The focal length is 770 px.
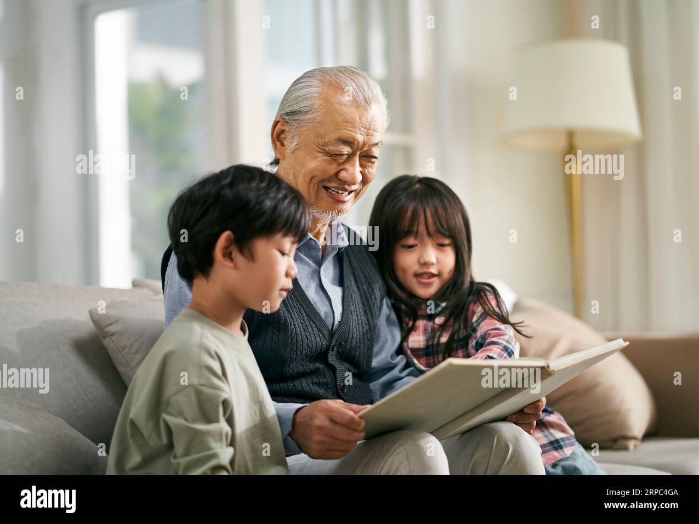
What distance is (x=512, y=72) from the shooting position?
323cm

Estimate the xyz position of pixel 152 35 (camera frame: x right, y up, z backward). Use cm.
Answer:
(-77, 89, -303)

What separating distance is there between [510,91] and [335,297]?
2.16 m

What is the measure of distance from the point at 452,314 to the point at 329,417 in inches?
22.3

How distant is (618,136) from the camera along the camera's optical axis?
3184 mm

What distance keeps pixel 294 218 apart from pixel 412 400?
0.97 ft

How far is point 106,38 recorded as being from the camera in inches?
117

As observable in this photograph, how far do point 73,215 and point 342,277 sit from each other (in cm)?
170

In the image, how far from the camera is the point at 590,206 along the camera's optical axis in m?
3.58

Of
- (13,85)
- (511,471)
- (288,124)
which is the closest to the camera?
(511,471)

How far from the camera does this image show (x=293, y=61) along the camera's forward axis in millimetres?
3010

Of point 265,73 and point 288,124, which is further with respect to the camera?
point 265,73

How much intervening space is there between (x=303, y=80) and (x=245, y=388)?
0.64 meters

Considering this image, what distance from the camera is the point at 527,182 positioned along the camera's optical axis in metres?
3.71

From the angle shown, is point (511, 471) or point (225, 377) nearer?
point (225, 377)

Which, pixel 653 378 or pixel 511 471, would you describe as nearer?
pixel 511 471

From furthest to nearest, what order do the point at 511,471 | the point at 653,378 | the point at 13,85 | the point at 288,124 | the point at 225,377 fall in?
the point at 13,85
the point at 653,378
the point at 288,124
the point at 511,471
the point at 225,377

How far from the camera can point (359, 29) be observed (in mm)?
3240

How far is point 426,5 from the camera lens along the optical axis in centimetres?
348

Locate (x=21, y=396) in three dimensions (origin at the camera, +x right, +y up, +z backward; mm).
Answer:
(-540, -221, -1271)

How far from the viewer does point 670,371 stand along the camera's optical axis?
2.13m

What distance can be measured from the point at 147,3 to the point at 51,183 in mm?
822

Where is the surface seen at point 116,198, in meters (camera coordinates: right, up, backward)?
(-0.91, 0.25, -3.02)
